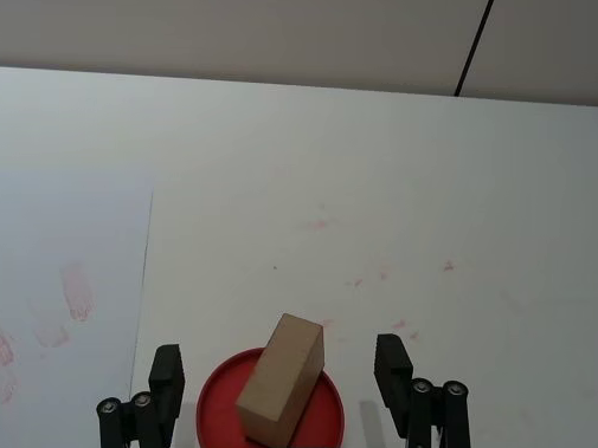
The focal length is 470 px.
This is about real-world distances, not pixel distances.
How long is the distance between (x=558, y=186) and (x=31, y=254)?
1.199ft

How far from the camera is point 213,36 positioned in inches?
15.42

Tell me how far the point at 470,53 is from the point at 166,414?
1.262ft

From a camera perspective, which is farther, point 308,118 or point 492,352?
point 308,118

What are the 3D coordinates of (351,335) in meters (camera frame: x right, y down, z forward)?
(0.028, 0.061, 0.254)

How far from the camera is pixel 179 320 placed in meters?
0.247

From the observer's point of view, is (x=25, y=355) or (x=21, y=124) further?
(x=21, y=124)

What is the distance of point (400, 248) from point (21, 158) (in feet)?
0.872

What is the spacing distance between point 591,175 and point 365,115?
17.9 centimetres

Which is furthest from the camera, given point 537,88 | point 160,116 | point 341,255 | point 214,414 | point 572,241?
point 537,88

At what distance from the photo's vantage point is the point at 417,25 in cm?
39.0

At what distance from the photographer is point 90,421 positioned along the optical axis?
207 millimetres

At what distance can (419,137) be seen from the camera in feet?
1.244

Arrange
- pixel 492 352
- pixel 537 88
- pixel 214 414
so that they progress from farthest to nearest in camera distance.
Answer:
pixel 537 88 > pixel 492 352 > pixel 214 414

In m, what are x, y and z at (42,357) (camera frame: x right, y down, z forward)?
(-0.129, 0.067, 0.223)

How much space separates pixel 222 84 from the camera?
15.93 inches

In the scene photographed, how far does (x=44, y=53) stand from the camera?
1.305ft

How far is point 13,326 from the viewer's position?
0.761ft

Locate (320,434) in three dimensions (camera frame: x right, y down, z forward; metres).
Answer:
(0.009, 0.095, 0.208)

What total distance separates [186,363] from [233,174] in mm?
143

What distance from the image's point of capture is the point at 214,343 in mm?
241

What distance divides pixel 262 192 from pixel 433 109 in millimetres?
183

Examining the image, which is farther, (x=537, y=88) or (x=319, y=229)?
(x=537, y=88)
